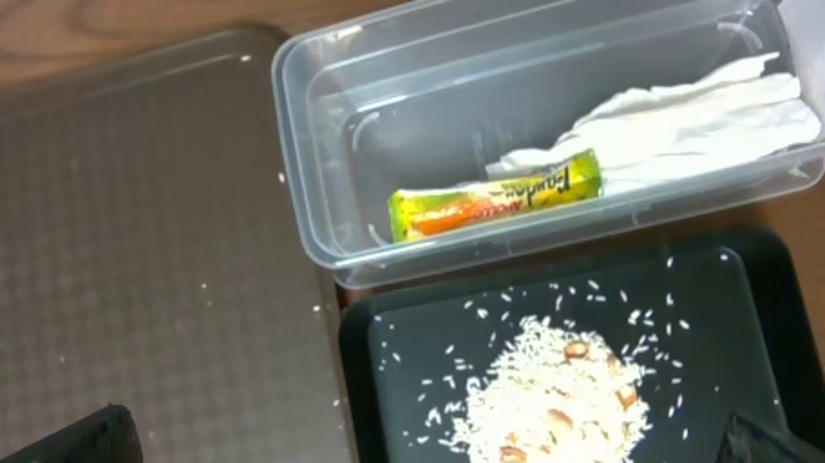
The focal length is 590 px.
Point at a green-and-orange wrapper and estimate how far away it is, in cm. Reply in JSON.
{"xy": [427, 212], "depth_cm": 37.2}
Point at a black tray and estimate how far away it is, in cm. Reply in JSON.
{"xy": [744, 349], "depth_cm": 36.1}
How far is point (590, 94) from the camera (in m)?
0.392
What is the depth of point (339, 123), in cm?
40.6
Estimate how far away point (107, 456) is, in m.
0.087
